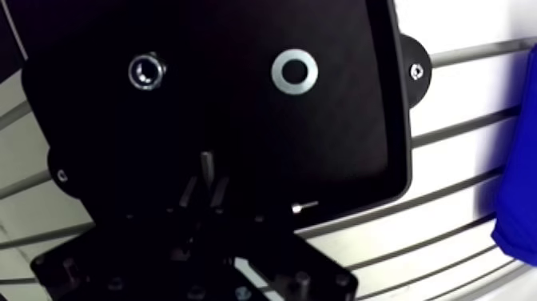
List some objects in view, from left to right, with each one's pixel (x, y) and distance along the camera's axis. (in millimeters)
- small metal screw: [61, 176], 168 mm
- small metal screw: [116, 283], 81 mm
- black plastic tray: [128, 106], 153 mm
- silver metal washer: [140, 78], 141 mm
- silver metal washer: [297, 89], 153 mm
- small metal screw: [302, 278], 96 mm
- small metal screw: [342, 279], 92 mm
- small metal screw: [416, 70], 146 mm
- blue fabric object: [515, 231], 177 mm

